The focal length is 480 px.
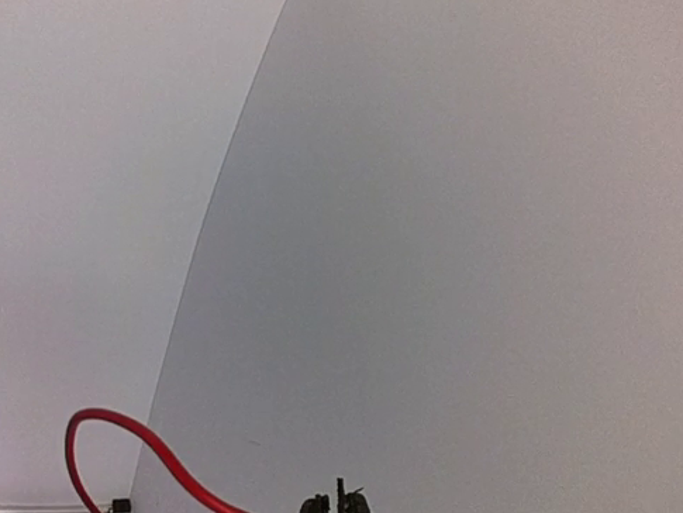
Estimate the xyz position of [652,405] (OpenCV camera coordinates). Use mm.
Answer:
(149, 70, 191)

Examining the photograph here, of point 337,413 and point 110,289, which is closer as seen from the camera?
point 337,413

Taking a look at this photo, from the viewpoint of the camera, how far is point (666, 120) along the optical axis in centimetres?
20.1

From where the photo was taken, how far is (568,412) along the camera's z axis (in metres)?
0.224

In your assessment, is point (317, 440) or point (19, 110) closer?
point (317, 440)

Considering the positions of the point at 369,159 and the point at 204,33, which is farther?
the point at 204,33

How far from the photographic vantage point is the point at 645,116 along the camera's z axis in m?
0.211

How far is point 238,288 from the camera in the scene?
1.623 ft

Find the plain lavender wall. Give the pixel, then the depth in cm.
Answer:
[528,214], 26.0 cm

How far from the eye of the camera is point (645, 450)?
0.189 m

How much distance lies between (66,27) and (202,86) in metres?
0.170

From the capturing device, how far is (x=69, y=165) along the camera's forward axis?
0.467 m

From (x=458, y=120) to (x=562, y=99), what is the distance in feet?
0.247

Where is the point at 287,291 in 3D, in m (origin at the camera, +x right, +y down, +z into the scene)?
(-0.048, 0.031, 0.428)

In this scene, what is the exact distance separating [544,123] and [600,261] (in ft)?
0.289

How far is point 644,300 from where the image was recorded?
20.3 centimetres

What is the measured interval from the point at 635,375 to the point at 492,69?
0.672 ft

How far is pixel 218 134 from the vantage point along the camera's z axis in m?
0.550
